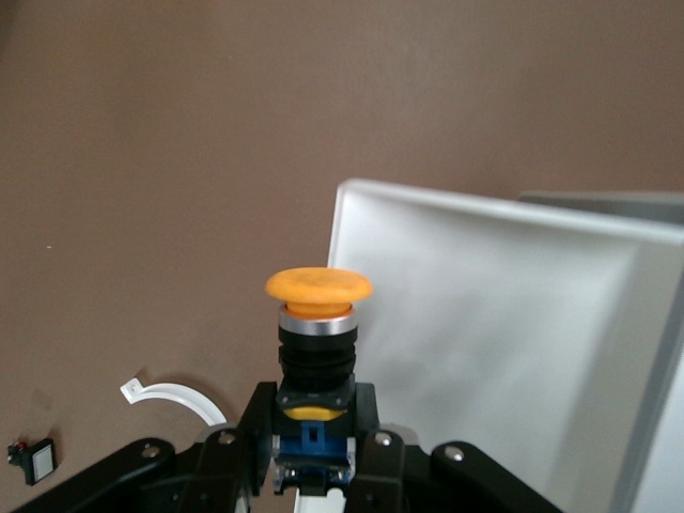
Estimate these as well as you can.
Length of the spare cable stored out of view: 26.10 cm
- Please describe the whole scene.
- A black mechanical assembly with a mushroom-shaped orange top rises from the bottom of the view. To its right is a big, pale, tray-like object, with something grey behind it. The background is a plain brown surface, with a curved white piece and a little dark part lying toward the lower left.
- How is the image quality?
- Dim and slightly soft or grainy.
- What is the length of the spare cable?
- The spare cable is 26.10 cm long.
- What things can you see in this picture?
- There is an orange mushroom-shaped button on a black mount, a large white tray-like object, a curved white piece and a small black part, all against a brown surface.
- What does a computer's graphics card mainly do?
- It processes and produces the images shown on the screen.
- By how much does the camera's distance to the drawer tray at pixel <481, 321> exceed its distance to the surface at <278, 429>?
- 9.6 cm
